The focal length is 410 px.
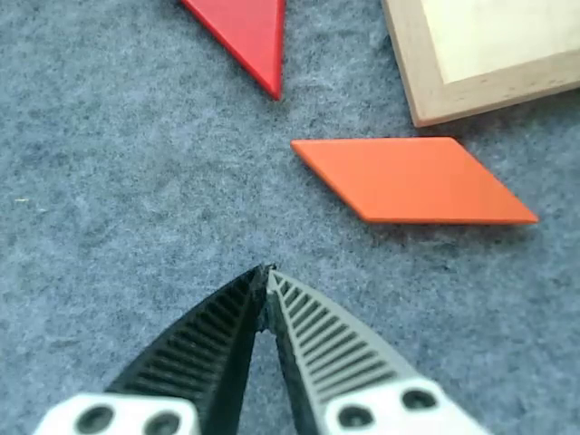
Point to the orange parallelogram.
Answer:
(412, 179)

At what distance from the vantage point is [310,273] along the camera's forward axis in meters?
0.133

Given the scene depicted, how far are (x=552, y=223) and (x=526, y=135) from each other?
2.8cm

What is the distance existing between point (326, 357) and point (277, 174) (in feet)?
0.218

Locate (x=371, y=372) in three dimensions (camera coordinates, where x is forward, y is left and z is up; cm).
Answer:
(8.4, -1.7, -3.1)

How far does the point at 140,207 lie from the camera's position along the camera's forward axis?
143mm

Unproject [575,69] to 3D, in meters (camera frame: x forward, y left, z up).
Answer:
(0.115, -0.080, 0.042)

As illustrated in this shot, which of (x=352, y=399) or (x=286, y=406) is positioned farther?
(x=286, y=406)

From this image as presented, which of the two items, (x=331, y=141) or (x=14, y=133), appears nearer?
(x=331, y=141)

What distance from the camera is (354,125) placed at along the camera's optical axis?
0.437 feet

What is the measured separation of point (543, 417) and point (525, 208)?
0.204 ft

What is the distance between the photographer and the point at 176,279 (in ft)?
0.458

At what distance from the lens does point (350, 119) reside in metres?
0.133

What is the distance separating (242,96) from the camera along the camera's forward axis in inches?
5.48

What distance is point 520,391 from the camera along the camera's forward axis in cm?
12.2

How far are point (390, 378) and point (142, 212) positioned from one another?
100mm

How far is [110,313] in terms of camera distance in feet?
0.468
